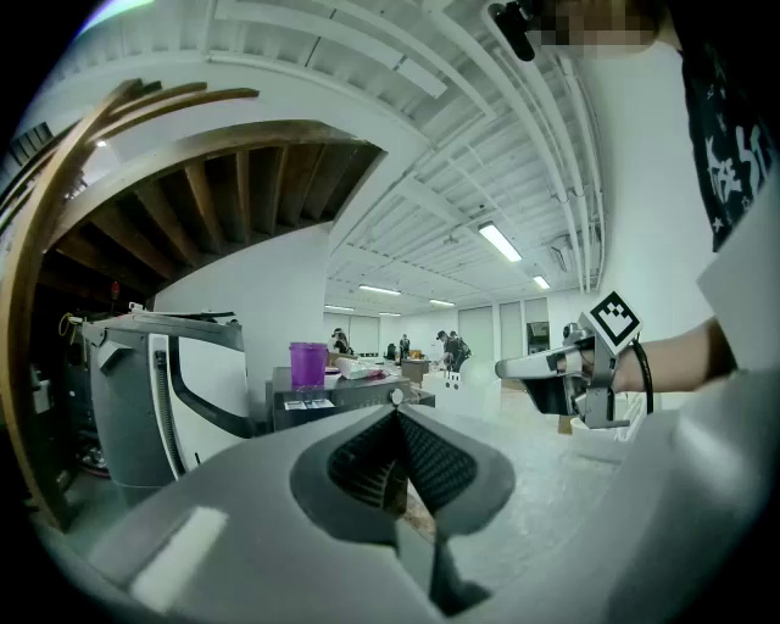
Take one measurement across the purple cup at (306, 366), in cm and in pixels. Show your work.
Real size ≈ 14.5 cm
Edges: (290, 366), (326, 366)
Size in pixels = 326 - 290 = 36 px
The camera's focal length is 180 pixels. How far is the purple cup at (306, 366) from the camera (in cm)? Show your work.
Distance from the camera = focal length * real size / size in pixels = 180 * 14.5 / 36 = 72.5 cm
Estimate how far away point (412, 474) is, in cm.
8.4
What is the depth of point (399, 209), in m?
2.036
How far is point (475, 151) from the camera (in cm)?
114.9
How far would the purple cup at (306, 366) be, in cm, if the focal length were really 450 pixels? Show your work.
Distance from the camera = focal length * real size / size in pixels = 450 * 14.5 / 36 = 181.2 cm
